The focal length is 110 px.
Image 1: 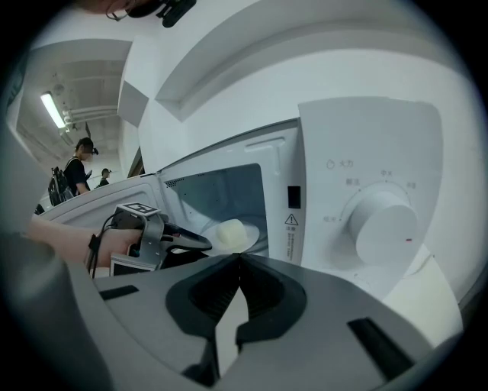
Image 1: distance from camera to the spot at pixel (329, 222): 6.0 centimetres
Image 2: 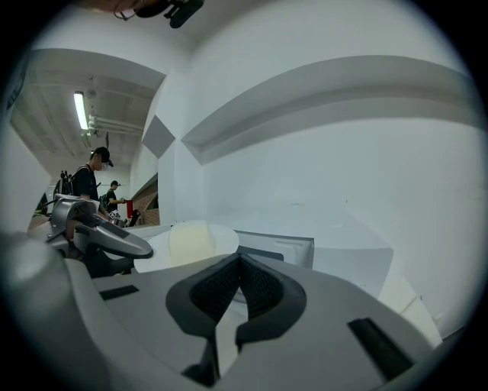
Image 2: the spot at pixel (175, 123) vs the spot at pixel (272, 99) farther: the spot at pixel (175, 123)
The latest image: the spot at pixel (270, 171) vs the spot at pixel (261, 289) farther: the spot at pixel (270, 171)
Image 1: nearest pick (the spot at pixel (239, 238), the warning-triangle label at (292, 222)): the warning-triangle label at (292, 222)
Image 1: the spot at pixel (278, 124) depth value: 8.7 centimetres
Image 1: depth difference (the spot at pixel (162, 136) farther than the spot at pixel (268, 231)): 39.3 centimetres
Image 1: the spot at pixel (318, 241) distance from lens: 6.8 centimetres
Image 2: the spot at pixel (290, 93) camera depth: 35.5 centimetres
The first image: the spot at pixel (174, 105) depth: 53.3 centimetres
